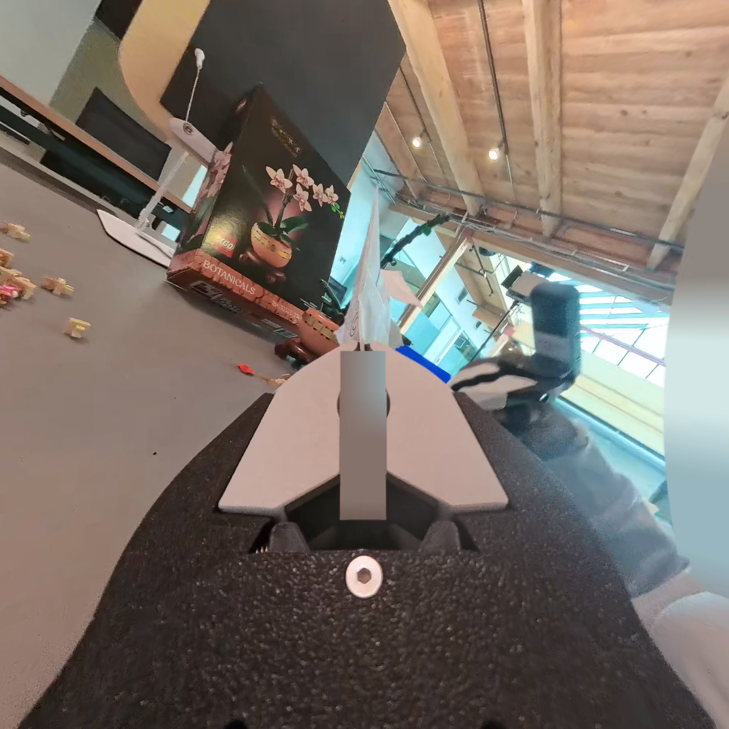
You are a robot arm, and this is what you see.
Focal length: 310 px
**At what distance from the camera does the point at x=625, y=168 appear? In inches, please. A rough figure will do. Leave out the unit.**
115

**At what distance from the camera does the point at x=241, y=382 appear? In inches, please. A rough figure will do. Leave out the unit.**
9

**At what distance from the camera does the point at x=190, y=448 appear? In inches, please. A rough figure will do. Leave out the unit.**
5

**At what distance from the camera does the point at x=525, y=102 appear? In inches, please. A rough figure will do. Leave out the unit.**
118

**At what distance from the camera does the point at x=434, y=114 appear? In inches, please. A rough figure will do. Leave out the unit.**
136

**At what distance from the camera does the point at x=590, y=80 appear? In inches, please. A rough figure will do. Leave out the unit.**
98

